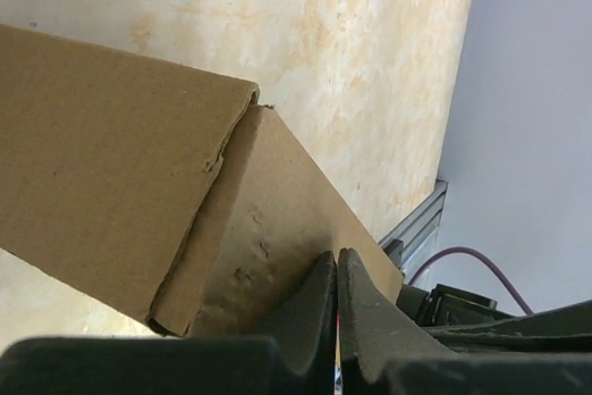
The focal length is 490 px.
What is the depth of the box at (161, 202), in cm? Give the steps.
Physical size: about 5.1 cm
Endpoints: (110, 304), (225, 78)
Size in pixels = sqrt((225 - 110)^2 + (304 - 78)^2) = 254 px
Distance from the camera = focal length * physical size / size in pixels = 490 * 5.1 / 254 = 9.8 cm
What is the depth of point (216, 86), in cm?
10.3
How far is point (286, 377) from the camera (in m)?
0.039
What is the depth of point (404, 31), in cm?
42.2
